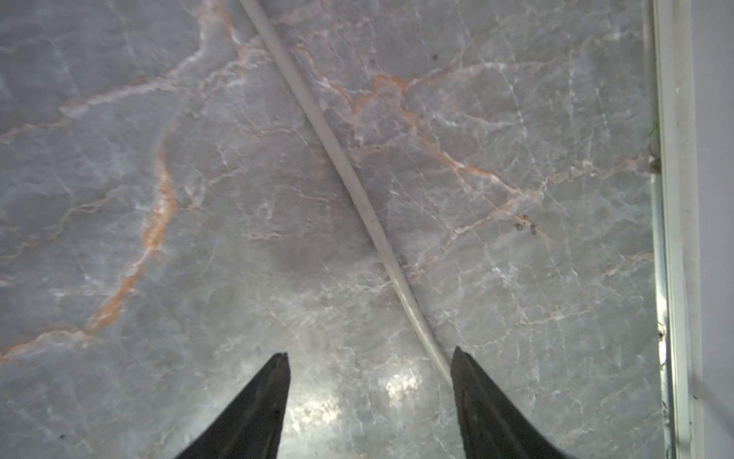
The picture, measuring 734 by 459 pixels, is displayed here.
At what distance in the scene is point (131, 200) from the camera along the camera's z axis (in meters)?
0.11

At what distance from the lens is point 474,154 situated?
0.12 m

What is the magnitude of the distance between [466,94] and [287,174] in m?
0.08

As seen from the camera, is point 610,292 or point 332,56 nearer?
point 332,56

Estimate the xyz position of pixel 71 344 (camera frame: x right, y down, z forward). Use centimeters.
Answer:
(-12.9, 5.0, 11.1)

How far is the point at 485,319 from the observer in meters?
0.13

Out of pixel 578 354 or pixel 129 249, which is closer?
pixel 129 249

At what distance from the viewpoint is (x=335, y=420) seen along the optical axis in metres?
0.13

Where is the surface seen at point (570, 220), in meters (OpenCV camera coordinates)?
(0.097, 0.000, 0.126)

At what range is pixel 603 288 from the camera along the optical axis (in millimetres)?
133

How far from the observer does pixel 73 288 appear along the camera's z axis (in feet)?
0.36

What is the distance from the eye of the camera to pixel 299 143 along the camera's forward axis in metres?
0.11

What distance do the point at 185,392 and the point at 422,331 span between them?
11.3 cm

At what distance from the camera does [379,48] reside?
0.11 metres

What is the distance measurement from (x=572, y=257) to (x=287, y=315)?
14.1cm

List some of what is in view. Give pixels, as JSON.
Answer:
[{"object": "pale cable", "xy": [343, 166]}]

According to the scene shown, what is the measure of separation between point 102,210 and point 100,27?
0.214 ft

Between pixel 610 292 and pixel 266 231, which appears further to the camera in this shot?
pixel 610 292
